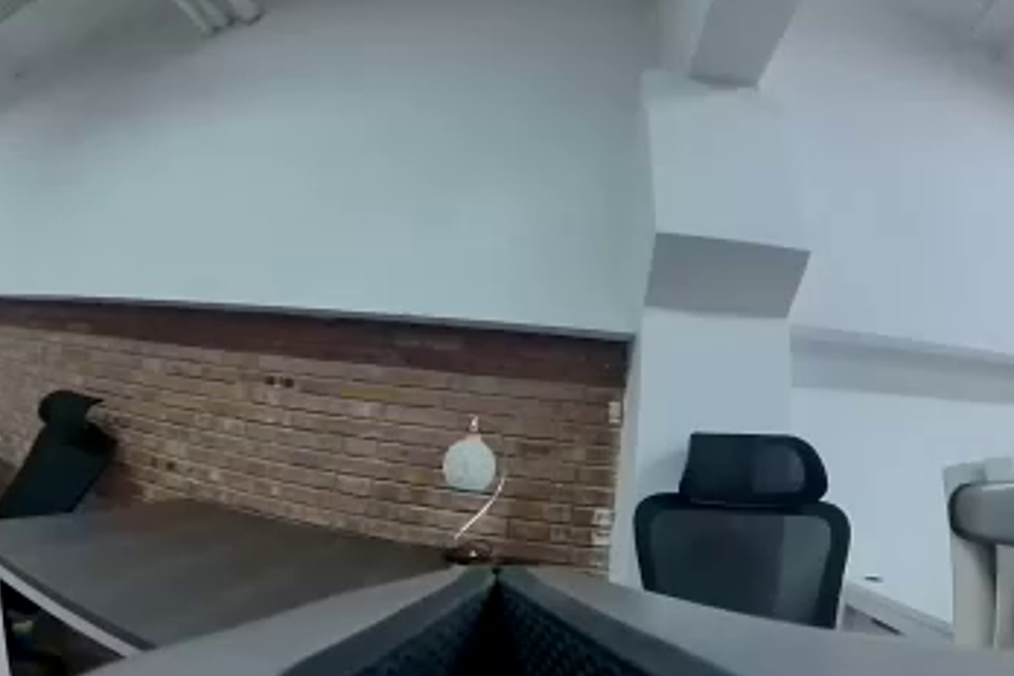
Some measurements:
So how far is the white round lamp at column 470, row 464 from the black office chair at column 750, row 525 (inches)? About 26 inches
